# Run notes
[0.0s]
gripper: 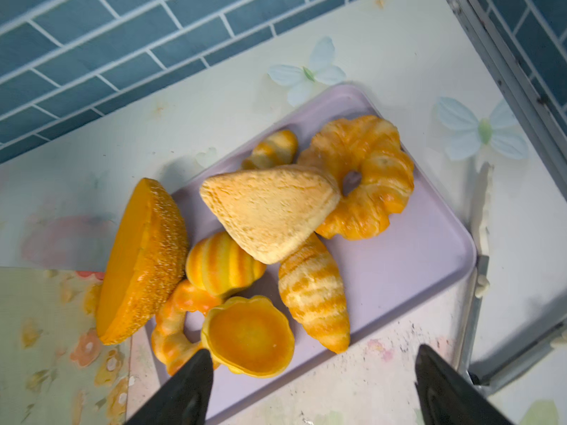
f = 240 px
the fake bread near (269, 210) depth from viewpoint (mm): 245
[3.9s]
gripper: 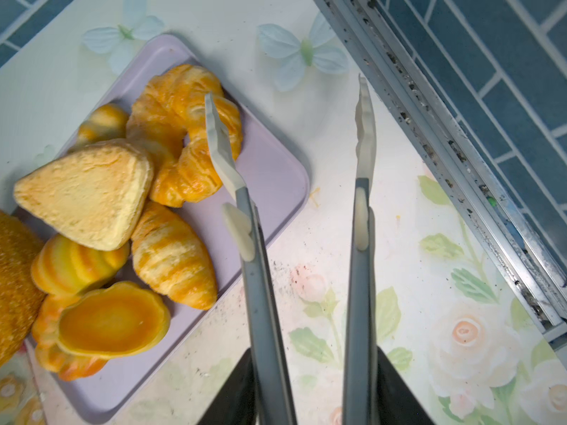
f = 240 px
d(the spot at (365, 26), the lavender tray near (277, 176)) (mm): 212
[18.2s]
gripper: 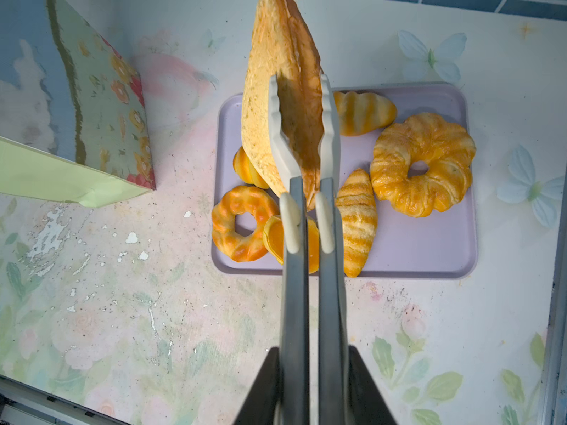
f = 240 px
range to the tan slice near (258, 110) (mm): 152
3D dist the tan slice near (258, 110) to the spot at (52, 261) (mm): 492
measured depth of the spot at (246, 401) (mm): 68
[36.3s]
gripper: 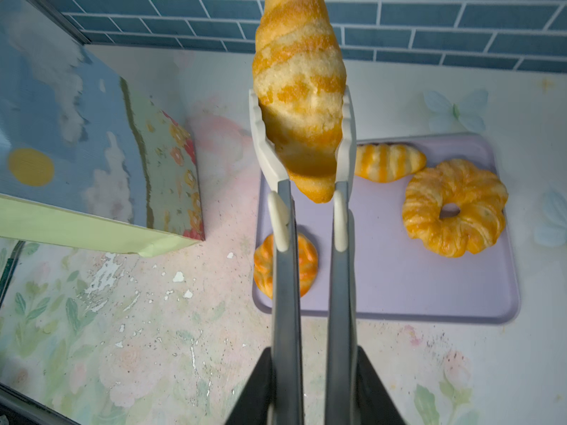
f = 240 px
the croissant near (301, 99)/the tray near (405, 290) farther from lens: tray
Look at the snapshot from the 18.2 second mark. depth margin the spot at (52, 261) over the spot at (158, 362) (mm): 66
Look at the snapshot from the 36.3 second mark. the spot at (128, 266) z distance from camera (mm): 477
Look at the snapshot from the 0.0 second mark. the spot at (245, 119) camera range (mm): 370
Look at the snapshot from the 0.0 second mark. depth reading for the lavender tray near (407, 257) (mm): 254
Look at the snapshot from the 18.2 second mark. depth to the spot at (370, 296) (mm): 329
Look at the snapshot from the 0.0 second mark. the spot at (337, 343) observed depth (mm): 228
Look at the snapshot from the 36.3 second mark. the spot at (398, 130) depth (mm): 406
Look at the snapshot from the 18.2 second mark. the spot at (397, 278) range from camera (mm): 311
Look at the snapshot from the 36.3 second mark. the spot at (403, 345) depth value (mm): 318
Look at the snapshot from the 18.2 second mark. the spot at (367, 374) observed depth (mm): 73
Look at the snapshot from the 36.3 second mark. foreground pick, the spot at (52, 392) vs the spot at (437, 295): spot at (437, 295)
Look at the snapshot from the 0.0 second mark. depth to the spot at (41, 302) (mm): 257
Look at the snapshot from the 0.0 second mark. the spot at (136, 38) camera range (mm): 380
